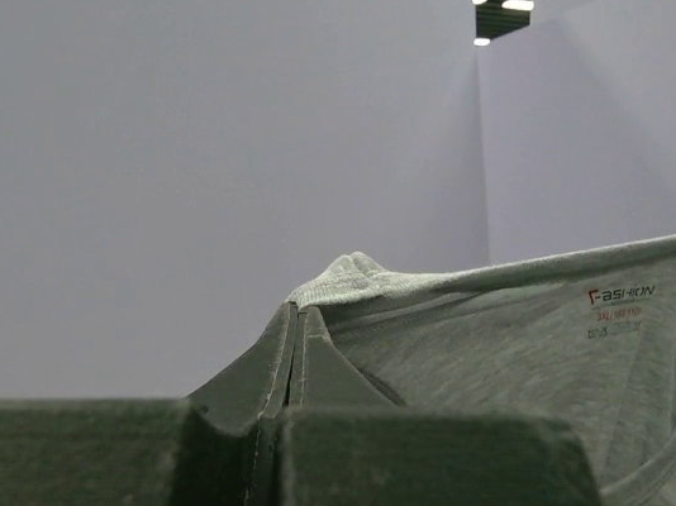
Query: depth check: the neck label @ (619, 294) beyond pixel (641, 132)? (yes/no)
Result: No
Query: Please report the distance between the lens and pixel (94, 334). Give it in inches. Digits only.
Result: 25.9
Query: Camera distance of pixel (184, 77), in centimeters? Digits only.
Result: 66.0
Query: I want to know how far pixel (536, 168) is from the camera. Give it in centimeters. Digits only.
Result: 88.2
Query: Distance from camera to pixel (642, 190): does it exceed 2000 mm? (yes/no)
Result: No
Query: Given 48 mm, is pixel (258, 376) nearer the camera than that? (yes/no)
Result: No
